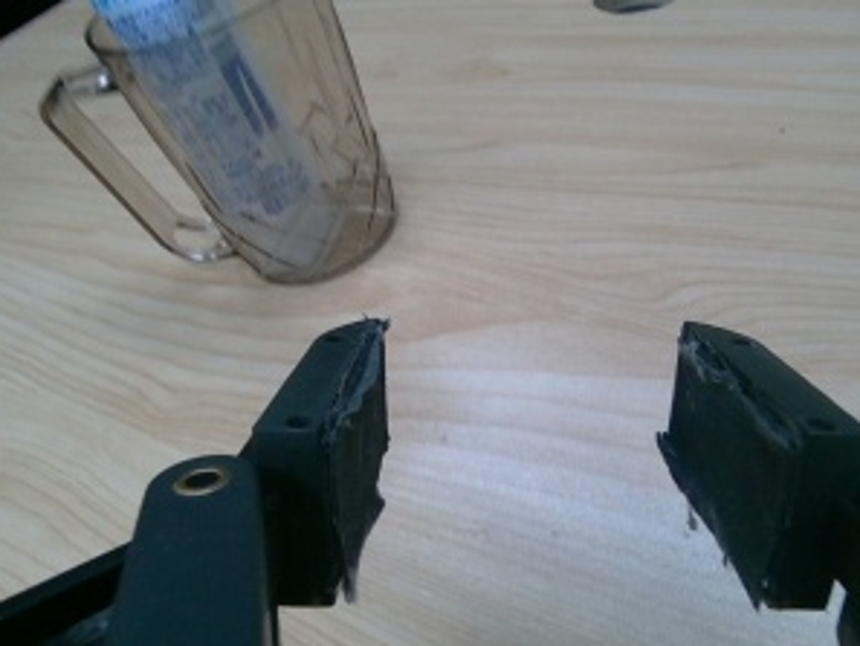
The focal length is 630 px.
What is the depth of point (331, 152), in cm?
21.8
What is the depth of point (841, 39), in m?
0.285
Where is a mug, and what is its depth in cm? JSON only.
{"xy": [230, 76], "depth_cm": 18.3}
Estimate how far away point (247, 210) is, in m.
0.221
